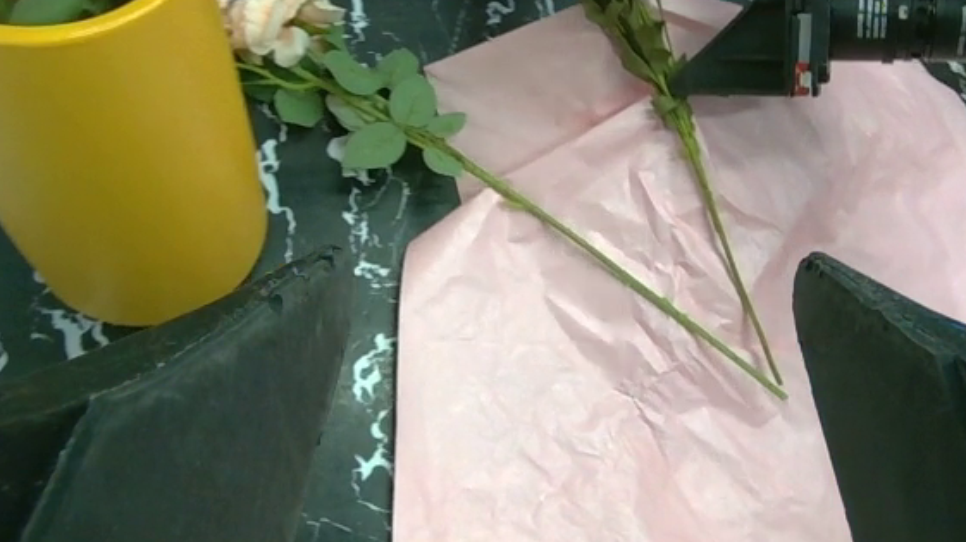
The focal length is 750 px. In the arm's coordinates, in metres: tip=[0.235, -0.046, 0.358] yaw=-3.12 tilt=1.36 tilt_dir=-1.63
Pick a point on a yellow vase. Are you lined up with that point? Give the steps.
Yellow vase: pixel (86, 110)
Going straight down, the gripper lands at: (375, 450)
Offset right in the picture ~ -0.124 m
Offset up in the picture ~ 0.072 m
Picture right, in the arm's axes = (cos(yaw), sin(yaw)) = (cos(-3.12), sin(-3.12)) = (-1.000, -0.022)
Picture up, in the arm's axes = (-sin(yaw), cos(yaw)) = (0.022, -1.000)
Move = offset right * picture right + offset up * picture up = -0.124 * (-1.000, -0.022) + 0.072 * (0.022, -1.000) = (0.126, -0.069) m
New position = tip + move = (0.235, -0.046) + (0.126, -0.069) = (0.361, -0.115) m
Length of the move = sqrt(0.126**2 + (-0.069)**2) = 0.144 m
Lined up (within 0.02 m)? 0.144 >= 0.02, so no
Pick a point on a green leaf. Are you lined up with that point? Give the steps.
Green leaf: pixel (50, 4)
Going straight down, the gripper lands at: (375, 450)
Offset right in the picture ~ -0.128 m
Offset up in the picture ~ 0.082 m
Picture right, in the arm's axes = (cos(yaw), sin(yaw)) = (cos(-3.12), sin(-3.12)) = (-1.000, -0.022)
Picture up, in the arm's axes = (-sin(yaw), cos(yaw)) = (0.022, -1.000)
Move = offset right * picture right + offset up * picture up = -0.128 * (-1.000, -0.022) + 0.082 * (0.022, -1.000) = (0.130, -0.079) m
New position = tip + move = (0.235, -0.046) + (0.130, -0.079) = (0.365, -0.125) m
Length of the move = sqrt(0.130**2 + (-0.079)**2) = 0.152 m
Lined up (within 0.02 m)? 0.152 >= 0.02, so no
